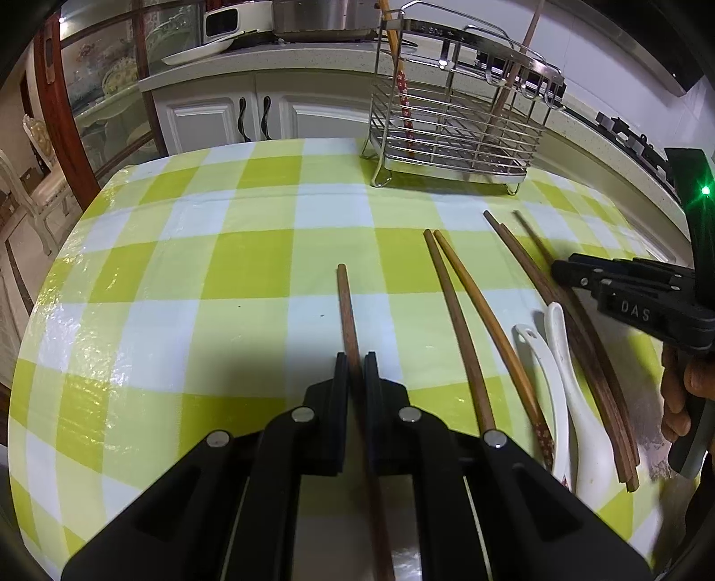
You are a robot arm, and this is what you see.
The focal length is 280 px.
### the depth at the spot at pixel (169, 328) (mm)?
134 millimeters

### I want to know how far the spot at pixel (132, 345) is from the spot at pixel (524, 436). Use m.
0.231 meters

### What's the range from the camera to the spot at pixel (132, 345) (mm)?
124 millimeters

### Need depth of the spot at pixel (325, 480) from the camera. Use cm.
10.0 centimeters

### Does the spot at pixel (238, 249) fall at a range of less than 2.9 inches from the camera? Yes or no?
No

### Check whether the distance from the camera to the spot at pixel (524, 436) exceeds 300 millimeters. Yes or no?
No

